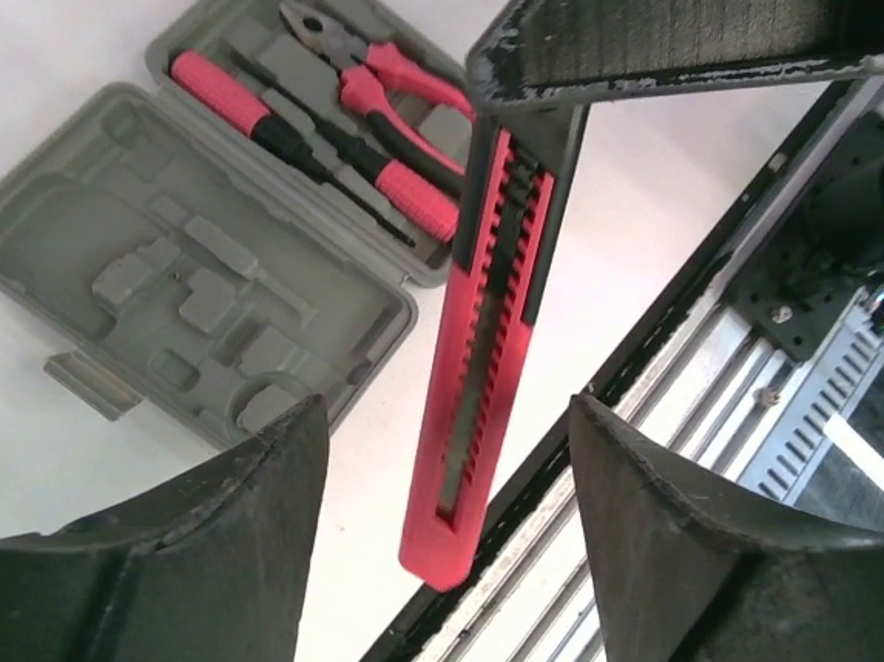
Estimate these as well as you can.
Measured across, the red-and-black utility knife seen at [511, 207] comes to 2.2 cm.
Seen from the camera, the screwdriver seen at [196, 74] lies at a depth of 31.5 cm.
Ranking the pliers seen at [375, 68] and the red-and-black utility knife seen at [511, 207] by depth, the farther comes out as the pliers.
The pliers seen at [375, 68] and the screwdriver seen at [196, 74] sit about 9.6 cm from each other.
